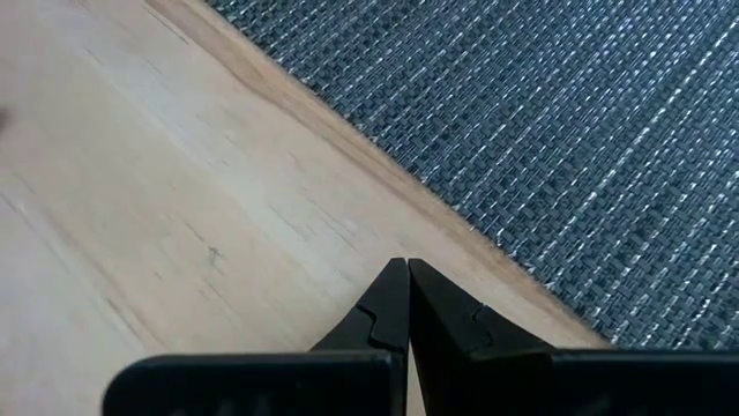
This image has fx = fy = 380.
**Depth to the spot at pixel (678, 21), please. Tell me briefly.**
Roughly 14 cm.

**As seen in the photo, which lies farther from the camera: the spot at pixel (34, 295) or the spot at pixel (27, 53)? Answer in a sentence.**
The farther one is the spot at pixel (27, 53).

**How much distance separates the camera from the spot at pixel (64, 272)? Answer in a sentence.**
The spot at pixel (64, 272) sits about 12 cm away.

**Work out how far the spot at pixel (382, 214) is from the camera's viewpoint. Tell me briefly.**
About 12 cm from the camera.

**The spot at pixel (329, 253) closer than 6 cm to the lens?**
Nope.

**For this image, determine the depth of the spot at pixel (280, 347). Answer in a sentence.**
The depth is 11 cm.

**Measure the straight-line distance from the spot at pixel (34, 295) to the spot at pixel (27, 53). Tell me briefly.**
Best guess: 10 cm.

